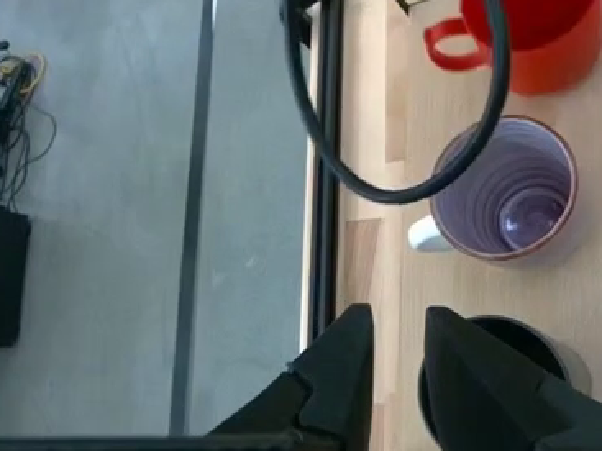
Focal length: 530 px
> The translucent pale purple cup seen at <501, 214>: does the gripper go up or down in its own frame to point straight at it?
down
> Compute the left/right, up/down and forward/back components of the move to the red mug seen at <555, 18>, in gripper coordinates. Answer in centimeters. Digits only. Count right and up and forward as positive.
(13.3, 7.2, 30.6)
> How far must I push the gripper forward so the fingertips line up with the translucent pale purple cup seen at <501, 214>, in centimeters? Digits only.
27.6
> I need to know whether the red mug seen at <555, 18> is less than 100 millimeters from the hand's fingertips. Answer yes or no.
No
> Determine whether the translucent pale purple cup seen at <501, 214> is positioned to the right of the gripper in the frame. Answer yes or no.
Yes
